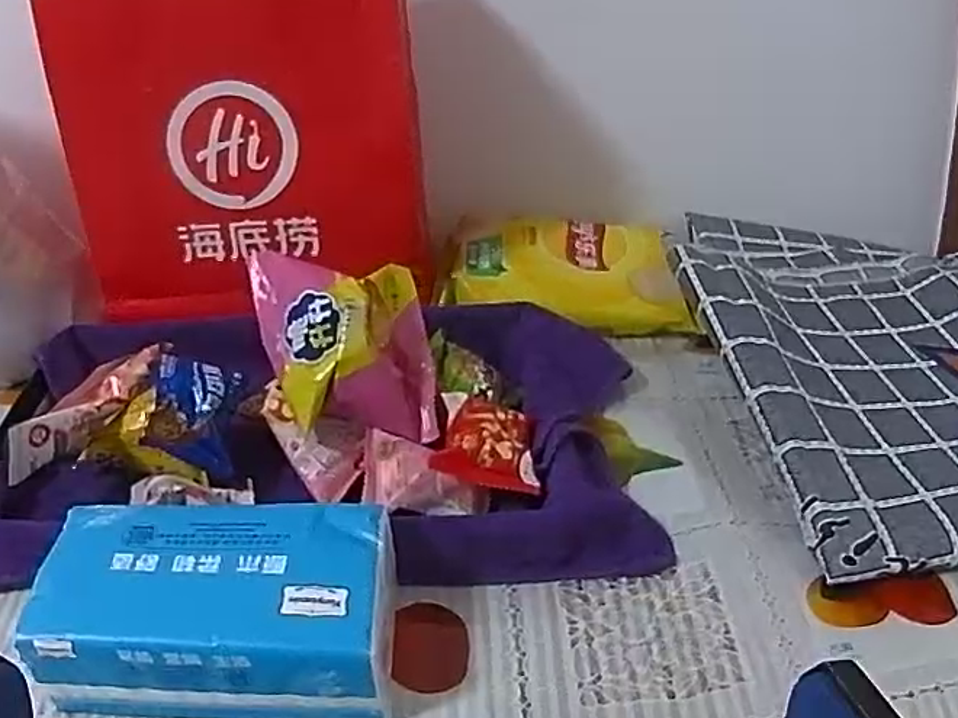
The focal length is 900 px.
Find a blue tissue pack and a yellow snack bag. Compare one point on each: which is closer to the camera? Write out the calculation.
Blue tissue pack: at (259, 614), depth: about 34.3 cm
Yellow snack bag: at (597, 274), depth: about 60.0 cm
Compare the depths: 34.3 < 60.0
Closer to the camera: blue tissue pack
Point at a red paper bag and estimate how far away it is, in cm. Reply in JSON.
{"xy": [234, 97], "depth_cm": 51.1}
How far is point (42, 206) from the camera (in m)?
0.609
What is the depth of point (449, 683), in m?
0.379
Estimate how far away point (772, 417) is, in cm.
45.4
